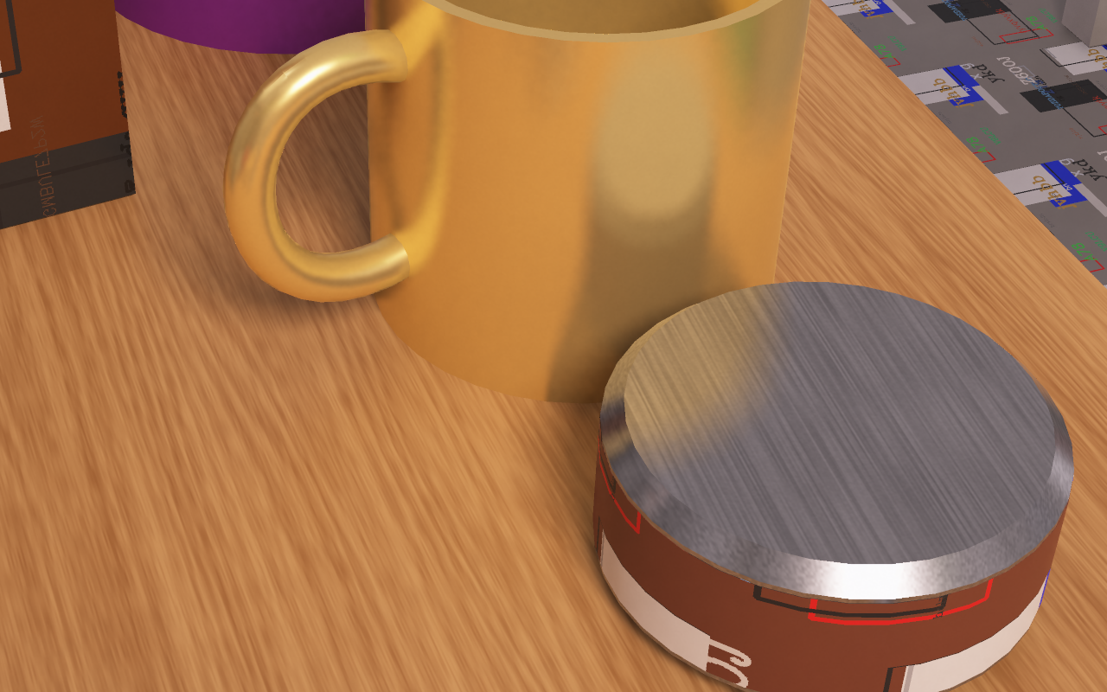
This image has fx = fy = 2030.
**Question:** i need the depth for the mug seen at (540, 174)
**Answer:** 0.382 m

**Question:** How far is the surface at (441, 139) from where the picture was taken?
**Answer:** 0.387 m

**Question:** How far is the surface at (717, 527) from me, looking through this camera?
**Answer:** 0.339 m

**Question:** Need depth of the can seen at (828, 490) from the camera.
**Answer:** 0.347 m

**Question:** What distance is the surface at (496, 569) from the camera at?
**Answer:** 0.379 m

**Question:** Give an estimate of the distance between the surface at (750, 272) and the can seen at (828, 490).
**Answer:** 0.081 m

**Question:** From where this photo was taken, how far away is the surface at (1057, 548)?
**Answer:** 0.388 m

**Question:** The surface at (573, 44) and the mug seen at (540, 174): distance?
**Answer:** 0.029 m

